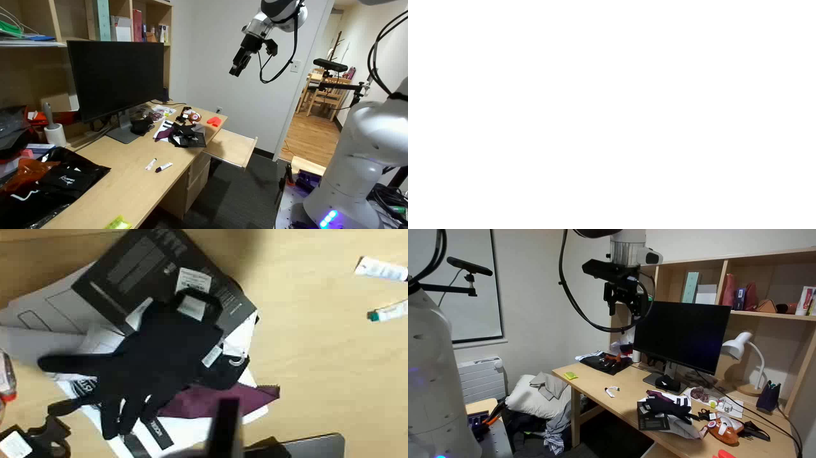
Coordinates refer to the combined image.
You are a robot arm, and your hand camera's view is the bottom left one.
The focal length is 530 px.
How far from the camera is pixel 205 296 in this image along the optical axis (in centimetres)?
57.2

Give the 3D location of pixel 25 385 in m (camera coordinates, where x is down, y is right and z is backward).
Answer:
(0.050, -0.205, -0.660)

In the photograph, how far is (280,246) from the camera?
60.0 cm

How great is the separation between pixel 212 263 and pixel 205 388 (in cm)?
15.9

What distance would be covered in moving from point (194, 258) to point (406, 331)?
1.014 ft

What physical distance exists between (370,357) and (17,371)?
44.1cm

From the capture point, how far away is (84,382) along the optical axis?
0.655 m

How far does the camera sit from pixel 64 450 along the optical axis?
721mm

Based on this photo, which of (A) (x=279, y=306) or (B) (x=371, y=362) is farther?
(B) (x=371, y=362)

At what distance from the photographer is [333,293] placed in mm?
643

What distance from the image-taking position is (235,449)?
12.8 centimetres

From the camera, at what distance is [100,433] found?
2.359 ft

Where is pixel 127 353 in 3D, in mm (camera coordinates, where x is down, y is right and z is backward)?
(12, -82, -608)

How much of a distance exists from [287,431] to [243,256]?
0.289 m

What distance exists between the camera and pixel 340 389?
0.734m

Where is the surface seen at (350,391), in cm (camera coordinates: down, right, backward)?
(6.9, 20.8, -73.8)

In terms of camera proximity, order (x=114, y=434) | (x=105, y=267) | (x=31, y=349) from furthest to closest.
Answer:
1. (x=114, y=434)
2. (x=31, y=349)
3. (x=105, y=267)

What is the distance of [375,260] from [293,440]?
295mm

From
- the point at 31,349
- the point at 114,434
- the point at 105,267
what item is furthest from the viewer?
the point at 114,434

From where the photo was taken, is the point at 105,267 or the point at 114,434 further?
the point at 114,434

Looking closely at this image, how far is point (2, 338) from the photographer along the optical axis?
61.5cm

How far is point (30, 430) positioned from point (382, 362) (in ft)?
1.528
